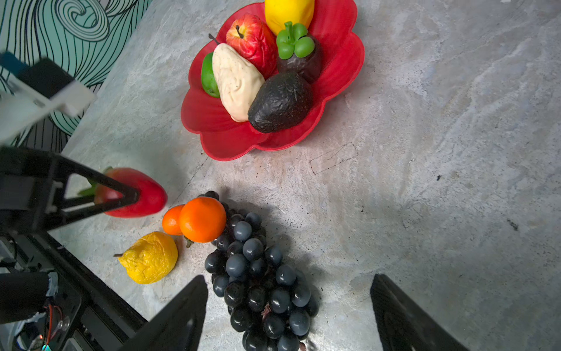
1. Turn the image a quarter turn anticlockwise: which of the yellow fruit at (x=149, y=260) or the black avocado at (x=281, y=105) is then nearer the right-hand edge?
The yellow fruit.
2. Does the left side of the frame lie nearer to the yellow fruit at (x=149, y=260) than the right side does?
Yes.
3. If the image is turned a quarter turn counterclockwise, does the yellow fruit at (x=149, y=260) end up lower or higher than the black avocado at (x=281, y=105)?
Lower.
